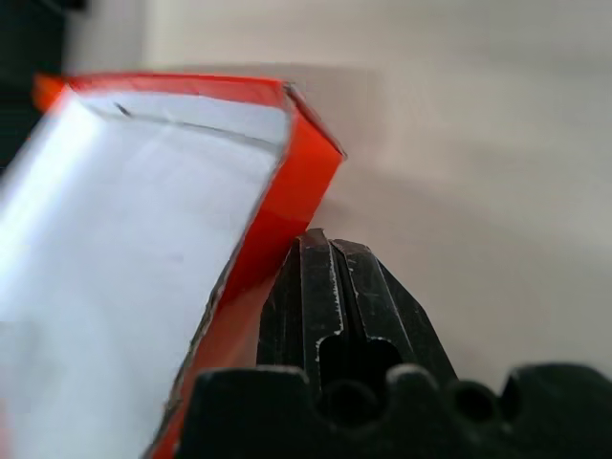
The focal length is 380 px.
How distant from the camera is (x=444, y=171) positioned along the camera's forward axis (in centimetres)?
10.3

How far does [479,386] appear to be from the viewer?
0.188ft

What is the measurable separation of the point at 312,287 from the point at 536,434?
39 millimetres

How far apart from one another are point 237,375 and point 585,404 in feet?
0.157

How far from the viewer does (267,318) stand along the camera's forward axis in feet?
0.227

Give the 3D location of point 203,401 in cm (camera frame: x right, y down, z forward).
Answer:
(-1.4, 2.4, 5.2)

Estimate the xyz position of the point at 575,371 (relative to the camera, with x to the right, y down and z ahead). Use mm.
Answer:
(40, 21, 54)

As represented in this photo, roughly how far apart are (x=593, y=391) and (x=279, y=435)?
43 millimetres

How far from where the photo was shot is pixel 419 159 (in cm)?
10.7

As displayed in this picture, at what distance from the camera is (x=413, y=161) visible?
0.108m

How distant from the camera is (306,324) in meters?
0.063

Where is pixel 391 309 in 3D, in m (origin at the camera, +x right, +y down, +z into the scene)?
(0.016, 0.014, 0.068)

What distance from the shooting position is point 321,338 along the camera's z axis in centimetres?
6.1

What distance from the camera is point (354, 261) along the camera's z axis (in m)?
0.078

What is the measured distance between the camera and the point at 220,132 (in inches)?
5.60
